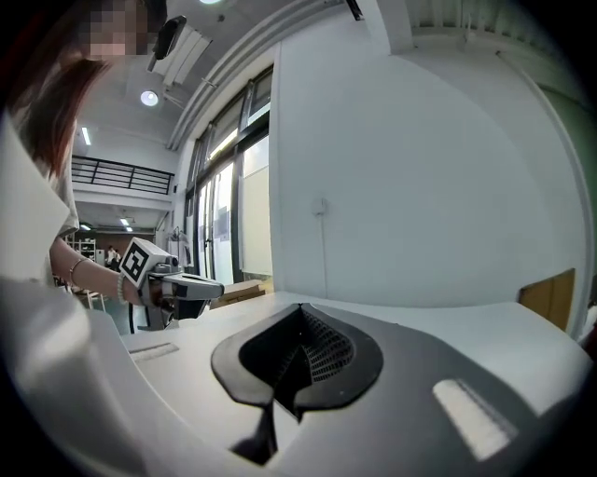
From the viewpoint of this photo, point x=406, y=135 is 54.5 cm away.
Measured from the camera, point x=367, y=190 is 67.1 cm away.
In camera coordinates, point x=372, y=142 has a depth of 64.7 cm.
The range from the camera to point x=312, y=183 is 85.2 cm.
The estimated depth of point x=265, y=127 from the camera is 160.8 cm.
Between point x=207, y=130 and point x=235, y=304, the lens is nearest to point x=235, y=304.
